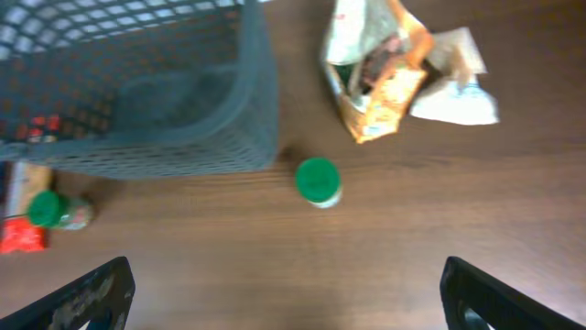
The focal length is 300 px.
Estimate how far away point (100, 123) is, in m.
0.587
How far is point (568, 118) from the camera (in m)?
0.470
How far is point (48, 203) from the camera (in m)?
0.533
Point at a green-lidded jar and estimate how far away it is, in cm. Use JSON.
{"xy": [318, 179], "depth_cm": 44.0}
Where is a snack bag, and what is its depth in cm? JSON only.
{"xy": [379, 41], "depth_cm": 41.6}
